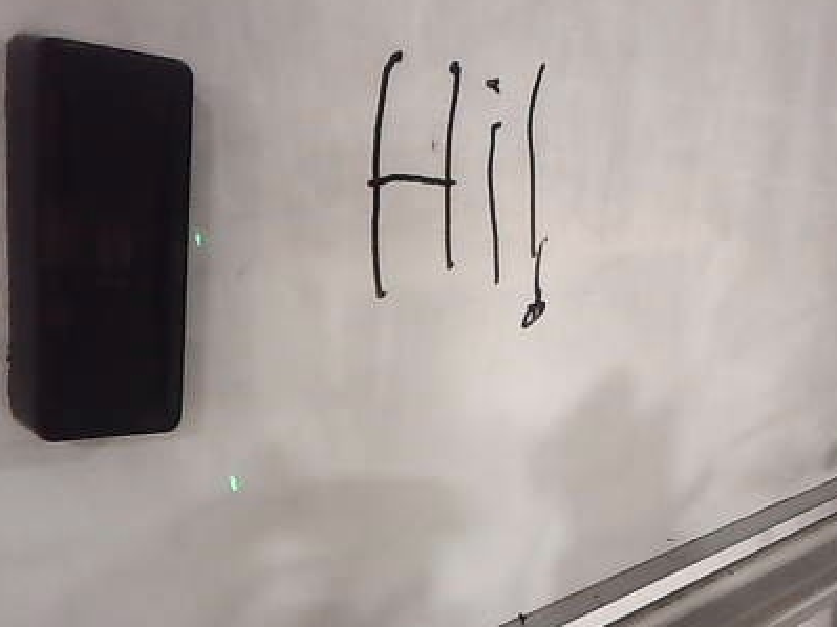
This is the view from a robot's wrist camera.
Which way does the black rectangular eraser @ [97, 240] need to move relative to the camera to reach the large glossy white whiteboard @ [710, 214], farther or closer?
[A] farther
[B] closer
[A]

To end up at the large glossy white whiteboard @ [710, 214], should the black rectangular eraser @ [97, 240] be nudged left or right?
[A] right
[B] left
[A]

